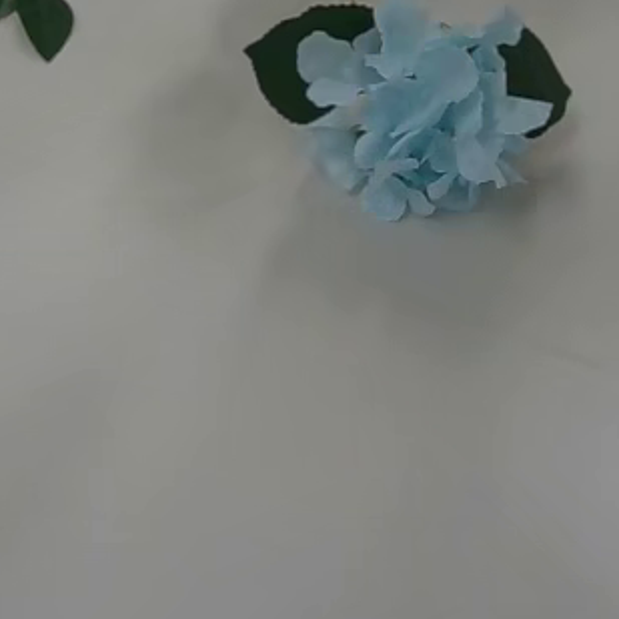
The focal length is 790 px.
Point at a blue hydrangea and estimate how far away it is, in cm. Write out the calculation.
Position in the image: (411, 113)
Edges: (311, 126), (505, 87)
Size in pixels = √((505 - 311)² + (126 - 87)²) = 198 px
True size ≈ 11.7 cm
Depth = focal length · true size / size in pixels = 790 · 11.7 / 198 = 46.7 cm
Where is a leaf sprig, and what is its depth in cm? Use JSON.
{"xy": [47, 19], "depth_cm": 56.6}
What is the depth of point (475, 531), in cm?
38.8
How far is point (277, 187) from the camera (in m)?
0.503
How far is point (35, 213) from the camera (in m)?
0.472
